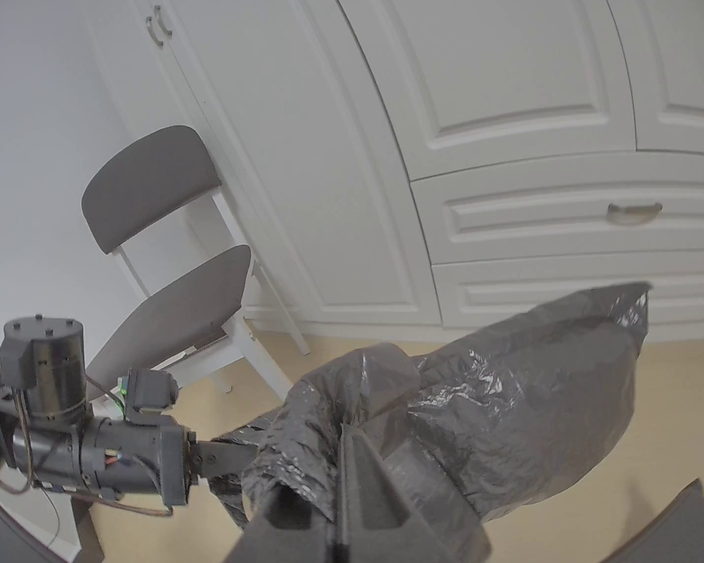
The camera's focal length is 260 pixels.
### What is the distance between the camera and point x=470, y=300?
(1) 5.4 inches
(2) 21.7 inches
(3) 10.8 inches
(2)

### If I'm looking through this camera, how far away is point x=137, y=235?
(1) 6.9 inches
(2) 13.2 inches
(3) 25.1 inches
(3)

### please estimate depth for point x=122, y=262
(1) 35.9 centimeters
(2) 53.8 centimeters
(2)

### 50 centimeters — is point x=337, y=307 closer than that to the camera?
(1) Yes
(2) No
(2)

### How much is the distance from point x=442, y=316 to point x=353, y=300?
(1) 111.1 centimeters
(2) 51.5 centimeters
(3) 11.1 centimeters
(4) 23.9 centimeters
(4)

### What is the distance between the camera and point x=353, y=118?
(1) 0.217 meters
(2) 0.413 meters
(2)

